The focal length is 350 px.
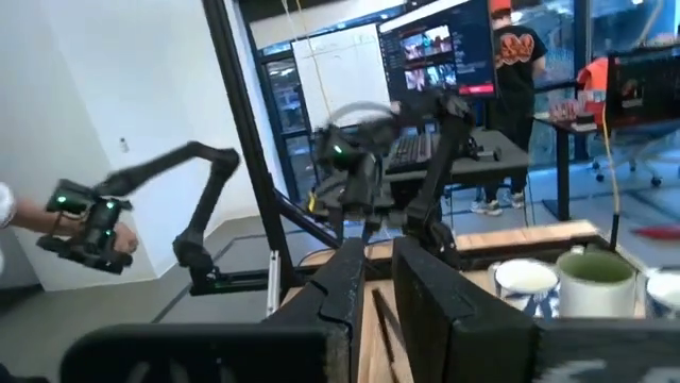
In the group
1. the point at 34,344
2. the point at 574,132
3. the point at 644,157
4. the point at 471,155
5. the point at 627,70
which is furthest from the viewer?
the point at 644,157

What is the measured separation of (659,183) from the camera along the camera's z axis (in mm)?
2935

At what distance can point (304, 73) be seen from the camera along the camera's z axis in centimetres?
341.4

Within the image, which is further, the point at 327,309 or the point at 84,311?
the point at 84,311

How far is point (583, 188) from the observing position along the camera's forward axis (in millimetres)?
3072

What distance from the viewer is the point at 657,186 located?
113.24 inches

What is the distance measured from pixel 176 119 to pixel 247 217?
1.261m

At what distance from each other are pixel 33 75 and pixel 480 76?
306.3cm

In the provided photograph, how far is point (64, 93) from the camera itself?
249.1cm

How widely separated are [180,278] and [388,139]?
114.45 inches

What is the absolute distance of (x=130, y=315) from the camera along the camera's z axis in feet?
8.341

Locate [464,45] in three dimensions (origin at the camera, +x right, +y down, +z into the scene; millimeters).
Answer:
(355, -441, 1028)

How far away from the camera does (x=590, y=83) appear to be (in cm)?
295.7

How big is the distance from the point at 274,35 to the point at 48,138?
6.963ft

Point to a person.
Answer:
(515, 53)

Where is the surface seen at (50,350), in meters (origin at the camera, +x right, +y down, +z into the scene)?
(-1.997, 1.065, 2.298)

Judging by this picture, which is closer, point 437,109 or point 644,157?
point 437,109

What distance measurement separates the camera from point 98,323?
251.3 cm
